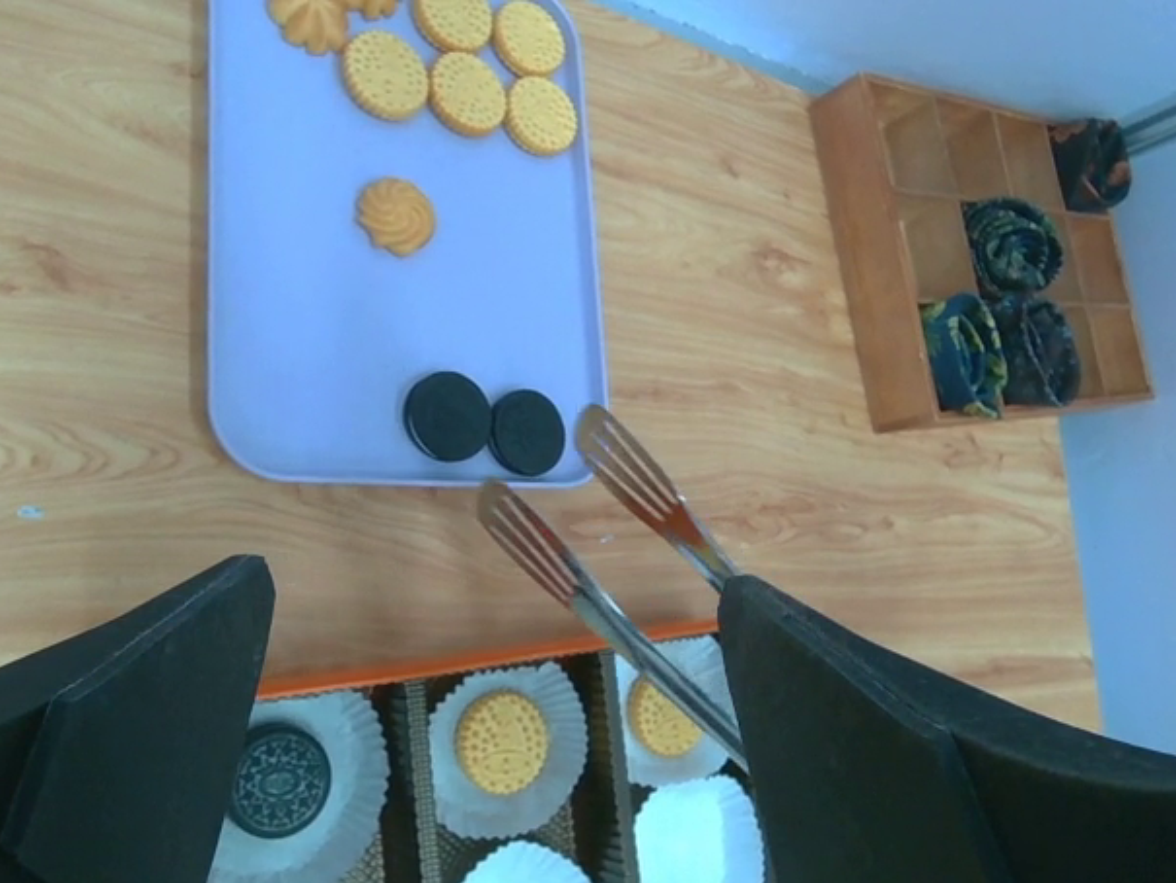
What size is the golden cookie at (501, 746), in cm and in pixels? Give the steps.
Physical size ≈ 4.9 cm
Opposite edges: (501, 691), (501, 794)
Size in pixels = 794 - 691 = 103 px
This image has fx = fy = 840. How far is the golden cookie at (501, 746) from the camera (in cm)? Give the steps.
Distance from the camera = focal length * physical size / size in pixels = 840 * 4.9 / 103 = 40.0 cm
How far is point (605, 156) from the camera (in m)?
0.527
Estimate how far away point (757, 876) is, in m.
0.457
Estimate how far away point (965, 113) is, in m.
0.682
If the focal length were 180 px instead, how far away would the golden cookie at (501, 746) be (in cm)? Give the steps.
Distance from the camera = focal length * physical size / size in pixels = 180 * 4.9 / 103 = 8.6 cm
